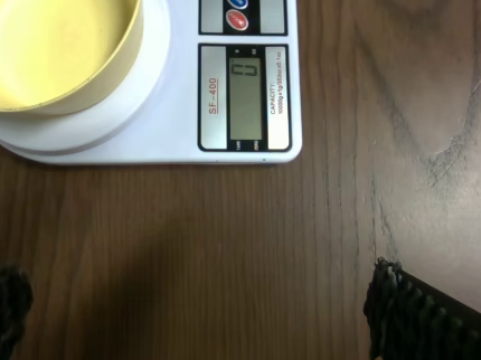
the move, not forward, that aims the claw at the scale near x=201, y=107?
Right 0.1 centimeters and up 0.4 centimeters
Forward distance along the tool axis, fingertips to the pale yellow bowl near x=27, y=22?
16.1 centimeters
Operator question: is the pale yellow bowl near x=27, y=22 to the gripper's left in this view?
Yes
tell me up or down in the wrist image to point at the pale yellow bowl near x=27, y=22
Up
